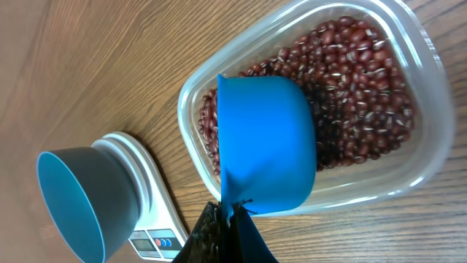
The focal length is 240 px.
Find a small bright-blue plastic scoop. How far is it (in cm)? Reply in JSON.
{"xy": [265, 123], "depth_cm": 11.7}
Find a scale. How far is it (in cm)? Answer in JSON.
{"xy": [157, 238], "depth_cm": 36.2}
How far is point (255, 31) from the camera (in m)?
0.14
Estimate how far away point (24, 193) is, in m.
0.83
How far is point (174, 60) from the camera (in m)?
0.28
